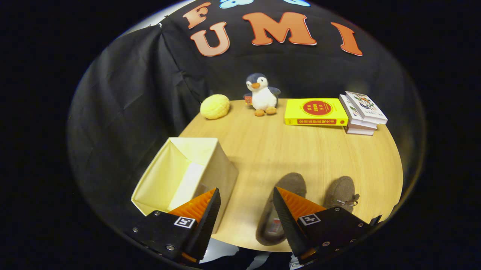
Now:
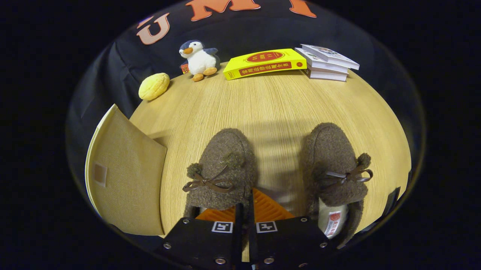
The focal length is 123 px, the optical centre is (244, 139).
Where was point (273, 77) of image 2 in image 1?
[320, 129]
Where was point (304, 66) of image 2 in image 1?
[345, 123]
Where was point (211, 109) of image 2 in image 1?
[275, 150]
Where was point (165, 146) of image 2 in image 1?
[238, 170]
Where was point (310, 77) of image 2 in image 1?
[347, 132]
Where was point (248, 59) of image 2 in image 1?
[303, 107]
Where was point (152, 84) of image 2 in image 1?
[217, 106]
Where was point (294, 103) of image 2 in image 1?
[331, 156]
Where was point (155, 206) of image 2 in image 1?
[222, 214]
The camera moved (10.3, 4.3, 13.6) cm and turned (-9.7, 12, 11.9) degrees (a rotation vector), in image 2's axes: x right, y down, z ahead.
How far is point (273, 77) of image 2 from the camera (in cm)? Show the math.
Match in image 1: (320, 129)
Lens distortion: too large to triangulate
Depth ≈ 32.9 cm
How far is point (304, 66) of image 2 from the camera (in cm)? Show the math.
Match in image 1: (345, 123)
Lens distortion: too large to triangulate
Depth ≈ 27.2 cm
